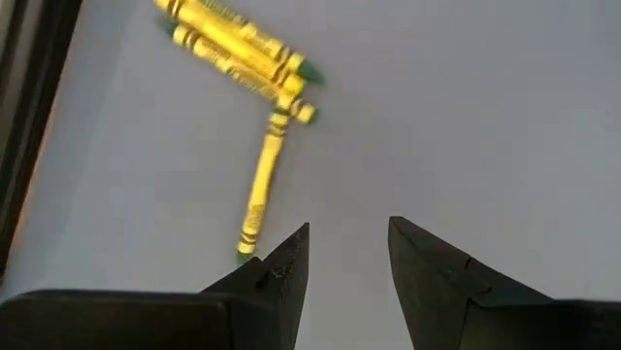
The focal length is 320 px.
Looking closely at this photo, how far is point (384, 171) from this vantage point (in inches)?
6.43

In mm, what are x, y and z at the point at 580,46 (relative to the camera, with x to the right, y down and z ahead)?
(122, -60, 142)

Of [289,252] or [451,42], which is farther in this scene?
[451,42]

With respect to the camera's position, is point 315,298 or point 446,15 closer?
point 446,15

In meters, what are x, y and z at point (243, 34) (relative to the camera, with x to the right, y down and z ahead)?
(-0.034, -0.069, 0.151)

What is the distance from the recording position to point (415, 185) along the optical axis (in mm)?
163

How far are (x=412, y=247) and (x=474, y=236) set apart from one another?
0.343ft

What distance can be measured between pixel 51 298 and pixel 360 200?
5.66 inches

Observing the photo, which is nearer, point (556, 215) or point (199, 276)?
point (556, 215)

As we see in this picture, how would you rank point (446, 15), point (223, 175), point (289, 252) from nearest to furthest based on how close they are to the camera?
1. point (289, 252)
2. point (446, 15)
3. point (223, 175)

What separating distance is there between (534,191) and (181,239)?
193 mm

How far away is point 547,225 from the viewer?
160 mm

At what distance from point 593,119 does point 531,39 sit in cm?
4.9

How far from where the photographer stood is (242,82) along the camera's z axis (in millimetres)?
160

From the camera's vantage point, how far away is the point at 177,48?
0.16 m

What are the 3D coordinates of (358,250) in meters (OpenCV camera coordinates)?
(0.025, 0.040, 0.174)

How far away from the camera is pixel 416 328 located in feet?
0.27

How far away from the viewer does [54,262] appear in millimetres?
197

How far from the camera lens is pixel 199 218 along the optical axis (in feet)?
0.59

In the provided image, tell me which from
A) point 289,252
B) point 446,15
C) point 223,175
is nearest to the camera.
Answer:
point 289,252

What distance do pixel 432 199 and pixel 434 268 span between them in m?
0.10

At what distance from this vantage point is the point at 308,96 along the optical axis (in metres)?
0.16

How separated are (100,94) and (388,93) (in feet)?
0.51
